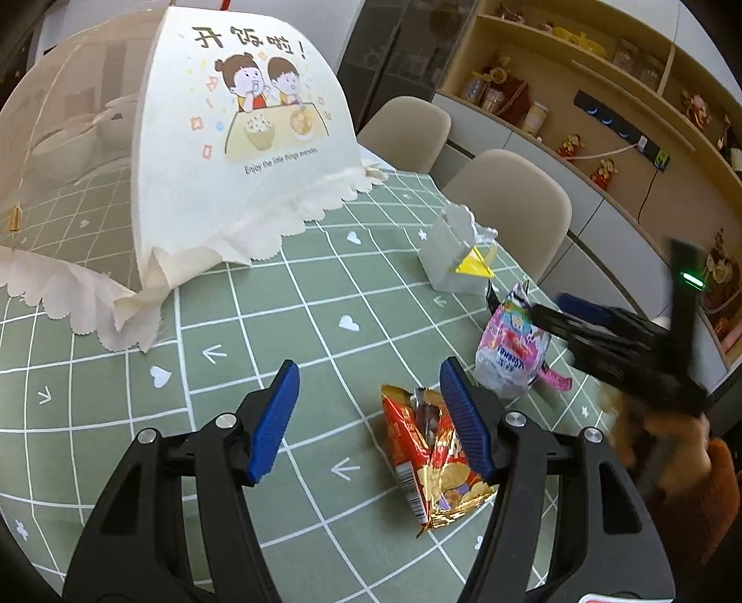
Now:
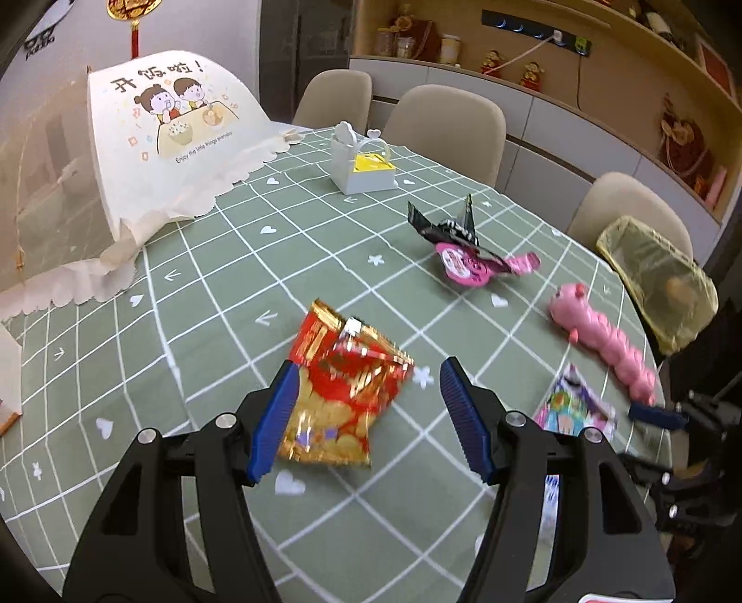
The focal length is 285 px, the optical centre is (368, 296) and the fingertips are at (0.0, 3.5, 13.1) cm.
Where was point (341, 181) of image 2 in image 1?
[436, 273]
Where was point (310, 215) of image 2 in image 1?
[396, 313]
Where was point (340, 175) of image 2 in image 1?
[437, 266]
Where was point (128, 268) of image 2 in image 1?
[152, 317]
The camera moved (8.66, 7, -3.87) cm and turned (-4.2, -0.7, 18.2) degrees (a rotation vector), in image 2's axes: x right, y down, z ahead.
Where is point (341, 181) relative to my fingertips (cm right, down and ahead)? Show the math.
In image 1: (436, 273)
Lens distortion: small
Corrected for the turn = (436, 273) rotated by (4.2, 0.7, -18.2) degrees = (426, 231)
Parallax in x = 426 - 341 = 85 px
Pixels from centre = 426 - 368 = 58 px
Depth = (focal length * move right - pixels from centre * move ahead) / parallax = (285 * 8.66 - 58 * (-3.87)) / 85 = (2468.1 - (-224.46)) / 85 = 2692.56 / 85 = 31.7 cm
Right of the camera: about -3.1 cm
Down from the camera: about -13.5 cm
From the fingertips = (right, down, depth) - fingertips = (-3.1, -13.5, 31.7) - (0.0, 3.5, 13.1) = (-3.1, -17.0, 18.6) cm
Between the fingers? no
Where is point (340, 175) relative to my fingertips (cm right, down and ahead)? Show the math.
In image 1: (437, 266)
Lens distortion: small
Corrected for the turn = (437, 266) rotated by (4.2, 0.7, -18.2) degrees = (425, 224)
Parallax in x = 425 - 340 = 85 px
Pixels from centre = 425 - 368 = 57 px
Depth = (focal length * move right - pixels from centre * move ahead) / parallax = (285 * 8.66 - 57 * (-3.87)) / 85 = (2468.1 - (-220.59)) / 85 = 2688.69 / 85 = 31.6 cm
Right of the camera: about -3.3 cm
Down from the camera: about -14.3 cm
From the fingertips = (right, down, depth) - fingertips = (-3.3, -14.3, 31.6) - (0.0, 3.5, 13.1) = (-3.3, -17.8, 18.5) cm
Between the fingers? no
